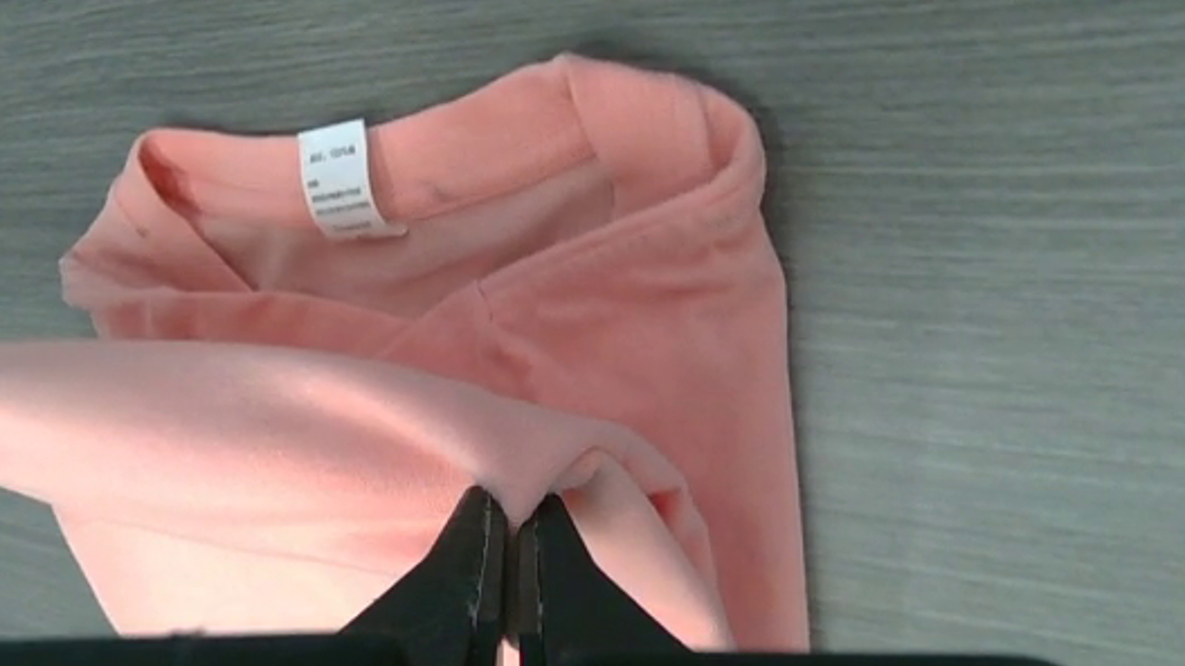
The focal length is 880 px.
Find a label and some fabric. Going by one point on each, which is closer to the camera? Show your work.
Label: pixel (331, 151), depth ≈ 25.1 cm
Fabric: pixel (286, 412), depth ≈ 17.9 cm
Depths: 17.9 < 25.1
Answer: fabric
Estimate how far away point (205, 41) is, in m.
0.267
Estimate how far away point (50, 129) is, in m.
0.311
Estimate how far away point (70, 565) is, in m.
0.420
